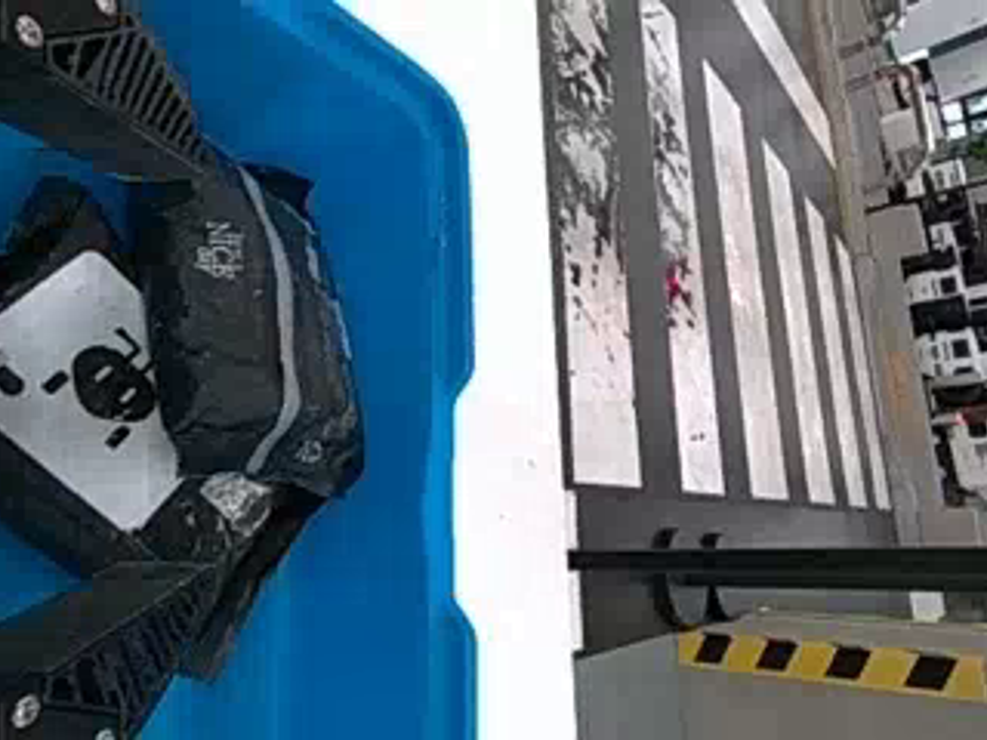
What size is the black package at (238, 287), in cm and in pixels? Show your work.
True size ≈ 10.5 cm
Edge pixels: (219, 168), (271, 482)
Size in the image = √((271 − 219)² + (482 − 168)²) = 318 px
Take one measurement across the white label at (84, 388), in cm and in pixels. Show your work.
True size ≈ 5.0 cm
Edge pixels: (31, 454), (144, 315)
Size in the image = √((144 − 31)² + (454 − 315)²) = 179 px
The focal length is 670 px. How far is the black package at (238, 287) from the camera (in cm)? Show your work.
Distance = focal length × true size / size in the image = 670 × 10.5 / 318 = 22.1 cm
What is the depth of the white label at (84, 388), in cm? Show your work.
Distance = focal length × true size / size in the image = 670 × 5.0 / 179 = 18.7 cm
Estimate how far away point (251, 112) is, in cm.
25.7
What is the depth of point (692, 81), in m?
3.182
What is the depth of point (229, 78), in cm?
23.9
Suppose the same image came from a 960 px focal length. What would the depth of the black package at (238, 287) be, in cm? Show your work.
Distance = focal length × true size / size in the image = 960 × 10.5 / 318 = 31.7 cm
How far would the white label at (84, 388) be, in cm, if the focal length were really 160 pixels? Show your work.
Distance = focal length × true size / size in the image = 160 × 5.0 / 179 = 4.5 cm
